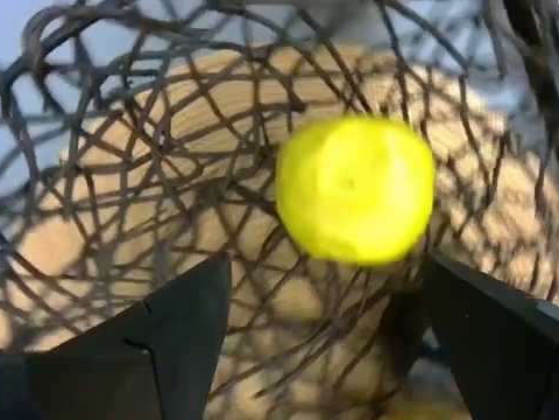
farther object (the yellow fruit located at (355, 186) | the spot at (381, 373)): The spot at (381, 373).
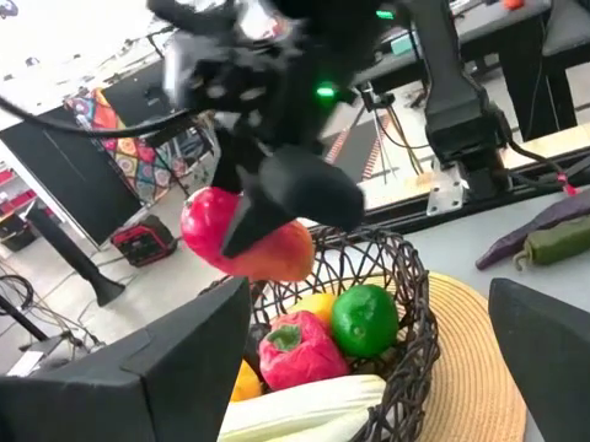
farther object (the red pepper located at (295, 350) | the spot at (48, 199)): The spot at (48, 199).
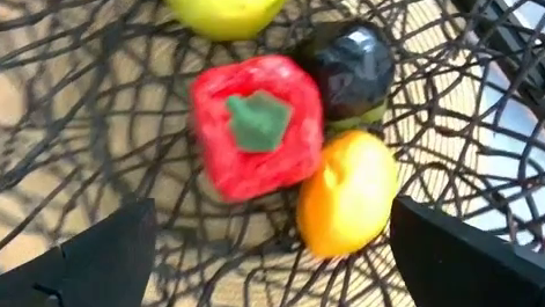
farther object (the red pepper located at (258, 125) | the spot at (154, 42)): The spot at (154, 42).
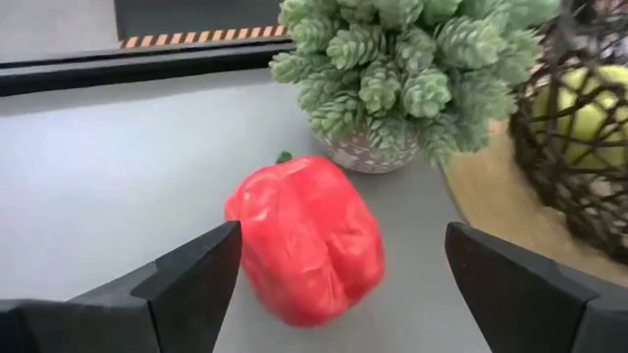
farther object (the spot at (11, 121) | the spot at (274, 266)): The spot at (11, 121).
